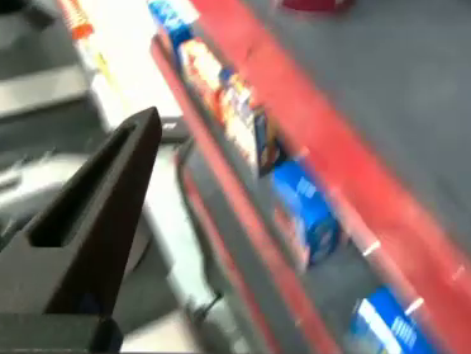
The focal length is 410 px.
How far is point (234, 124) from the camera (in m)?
0.647
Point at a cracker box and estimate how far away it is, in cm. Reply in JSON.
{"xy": [308, 223], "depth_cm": 48.6}
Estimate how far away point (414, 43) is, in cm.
27.5
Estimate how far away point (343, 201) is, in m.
0.249
